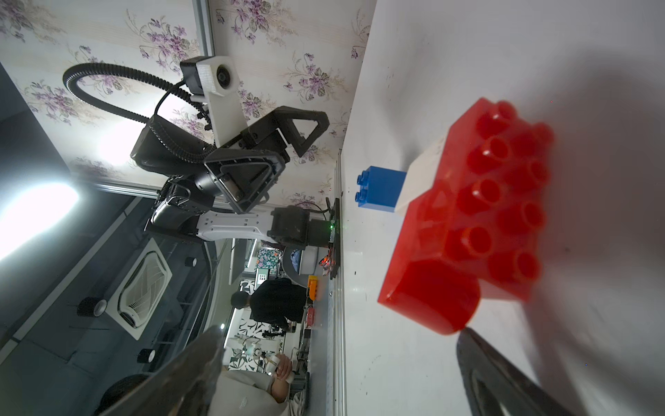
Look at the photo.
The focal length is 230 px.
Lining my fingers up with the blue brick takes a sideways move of 39 millimeters to the right.
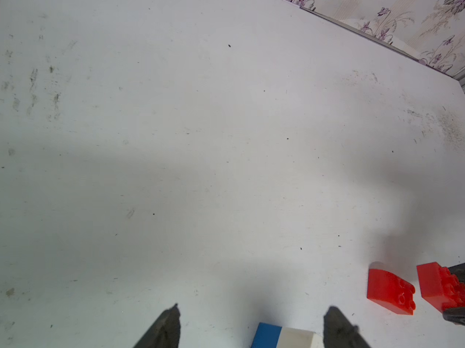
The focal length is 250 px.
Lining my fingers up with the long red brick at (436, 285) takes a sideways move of 188 millimeters to the right.
